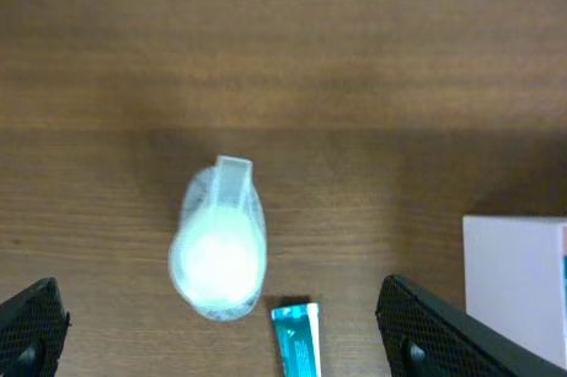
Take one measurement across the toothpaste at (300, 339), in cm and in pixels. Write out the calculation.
True size: about 2.9 cm
Edge pixels: (278, 341), (317, 339)
Size in the image = sqrt((317 - 278)^2 + (341 - 339)^2) = 39 px
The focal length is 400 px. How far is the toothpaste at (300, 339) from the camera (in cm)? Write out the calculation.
Distance = focal length * true size / size in the image = 400 * 2.9 / 39 = 29.7 cm
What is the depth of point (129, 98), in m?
0.33
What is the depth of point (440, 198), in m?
0.31
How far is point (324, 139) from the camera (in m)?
0.32
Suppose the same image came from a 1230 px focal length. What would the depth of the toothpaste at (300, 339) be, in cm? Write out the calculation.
Distance = focal length * true size / size in the image = 1230 * 2.9 / 39 = 91.5 cm
